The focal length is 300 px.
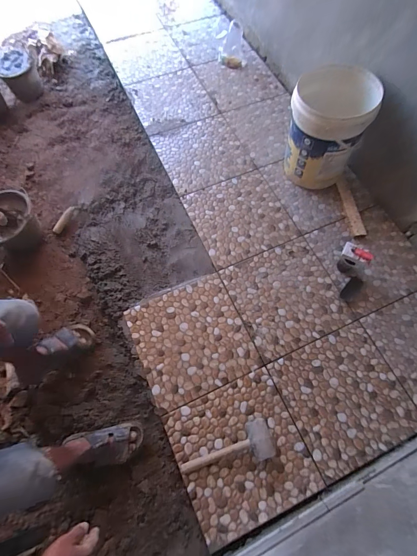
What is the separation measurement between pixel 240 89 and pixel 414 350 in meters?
1.522

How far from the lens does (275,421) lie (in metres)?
0.993

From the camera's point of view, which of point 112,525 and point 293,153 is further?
point 293,153

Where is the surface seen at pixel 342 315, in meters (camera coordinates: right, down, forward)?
(0.509, 0.143, 1.136)

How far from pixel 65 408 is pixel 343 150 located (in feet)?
4.612

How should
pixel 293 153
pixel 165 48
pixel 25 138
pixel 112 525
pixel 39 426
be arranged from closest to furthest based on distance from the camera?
pixel 112 525 → pixel 39 426 → pixel 293 153 → pixel 25 138 → pixel 165 48

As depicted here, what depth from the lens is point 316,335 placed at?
1.102 m

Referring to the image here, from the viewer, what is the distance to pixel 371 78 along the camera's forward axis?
110.9 cm

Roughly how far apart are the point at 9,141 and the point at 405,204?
1.862 m

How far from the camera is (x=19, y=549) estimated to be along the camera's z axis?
43.5cm

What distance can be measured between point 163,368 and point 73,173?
1.006m

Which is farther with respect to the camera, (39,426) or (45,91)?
(45,91)

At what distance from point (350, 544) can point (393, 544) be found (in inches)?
3.83

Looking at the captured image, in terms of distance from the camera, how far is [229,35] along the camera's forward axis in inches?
61.78

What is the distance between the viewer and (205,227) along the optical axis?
1273 millimetres

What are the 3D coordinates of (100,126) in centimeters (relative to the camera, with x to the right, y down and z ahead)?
(-55.3, -77.4, 152.3)

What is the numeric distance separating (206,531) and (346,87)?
161.7 cm

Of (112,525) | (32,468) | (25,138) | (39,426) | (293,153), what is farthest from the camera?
(25,138)

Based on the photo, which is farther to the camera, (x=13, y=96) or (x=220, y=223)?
(x=13, y=96)

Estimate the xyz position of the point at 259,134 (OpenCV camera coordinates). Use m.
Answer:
(0.255, -0.726, 1.507)

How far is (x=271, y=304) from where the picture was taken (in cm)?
115.9

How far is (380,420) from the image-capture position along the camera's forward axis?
0.998 m

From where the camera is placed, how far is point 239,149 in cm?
145.7
